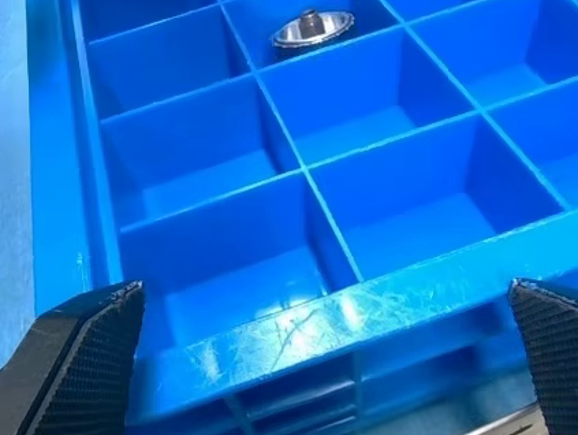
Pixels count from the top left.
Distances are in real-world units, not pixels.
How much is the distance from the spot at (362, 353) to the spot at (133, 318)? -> 4.9 cm
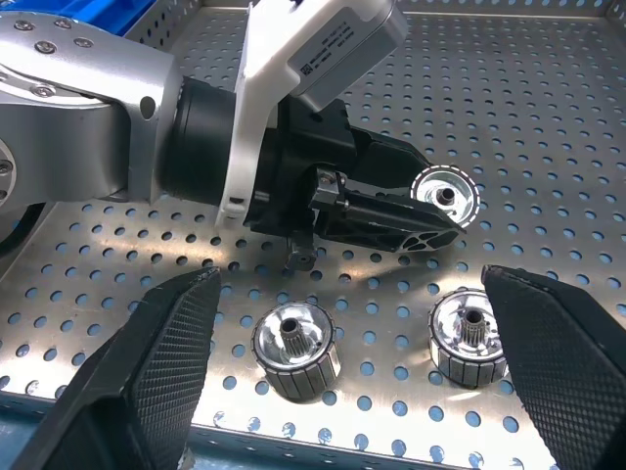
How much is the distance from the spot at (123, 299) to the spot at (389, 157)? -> 17.3 cm
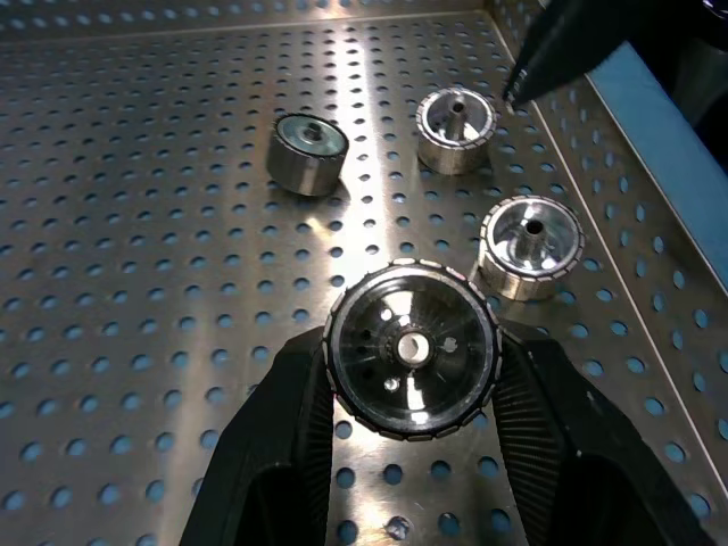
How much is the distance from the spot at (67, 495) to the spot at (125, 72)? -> 24.1 cm
